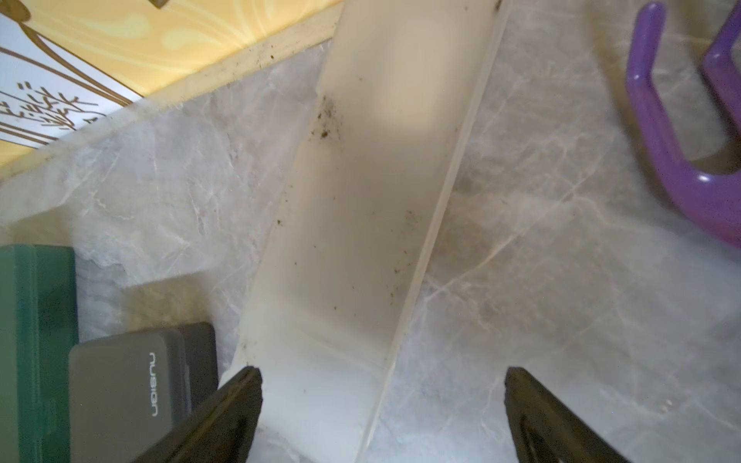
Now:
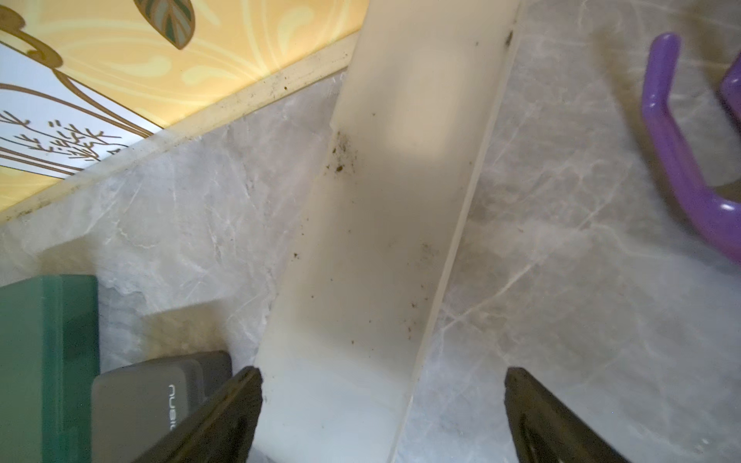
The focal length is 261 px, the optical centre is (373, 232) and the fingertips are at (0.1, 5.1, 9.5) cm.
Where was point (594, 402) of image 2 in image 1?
[569, 367]
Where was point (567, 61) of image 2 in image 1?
[556, 33]
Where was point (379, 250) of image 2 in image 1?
[363, 218]
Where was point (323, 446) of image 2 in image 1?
[305, 411]
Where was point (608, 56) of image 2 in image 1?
[596, 29]
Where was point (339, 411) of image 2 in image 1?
[322, 377]
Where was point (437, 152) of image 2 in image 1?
[424, 121]
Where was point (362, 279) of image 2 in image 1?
[346, 247]
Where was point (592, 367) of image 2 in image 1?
[568, 334]
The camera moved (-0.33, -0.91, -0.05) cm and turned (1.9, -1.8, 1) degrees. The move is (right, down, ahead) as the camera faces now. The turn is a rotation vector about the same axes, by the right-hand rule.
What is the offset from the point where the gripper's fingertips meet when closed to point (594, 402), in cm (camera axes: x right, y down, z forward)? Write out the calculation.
Same point in image 1: (569, 367)
Lens distortion: small, but non-square pixels can throw off triangulation
Depth by eye ≈ 10.5 cm
Right of the camera ≈ 9.0 cm
Down from the camera ≈ 6.4 cm
From the fingertips = (right, down, depth) - fingertips = (9.0, 6.4, 10.5) - (0.1, 5.1, 9.5) = (8.9, 1.3, 1.0) cm
Between the fingers? no
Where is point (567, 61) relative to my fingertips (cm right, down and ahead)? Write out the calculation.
Same point in image 1: (556, 33)
Lens distortion: small
Corrected for the turn = (556, 33) rotated by (-1.9, 1.8, -1) degrees = (560, 39)
Parallax in y = 39 - 61 = -22 px
Pixels from centre = 39 - 232 = -193 px
Depth = (focal length × move down - pixels from centre × move ahead) / parallax = (261 × (-0.91) - (-193) × (-0.05)) / (-22) = (-237.51 - 9.65) / (-22) = -247.16 / (-22) = 11.2 cm
Right of the camera ≈ 8.3 cm
Down from the camera ≈ -6.9 cm
From the fingertips = (right, down, depth) - fingertips = (8.3, -6.9, 11.2) - (0.1, 5.1, 9.5) = (8.2, -12.0, 1.7) cm
Between the fingers? no
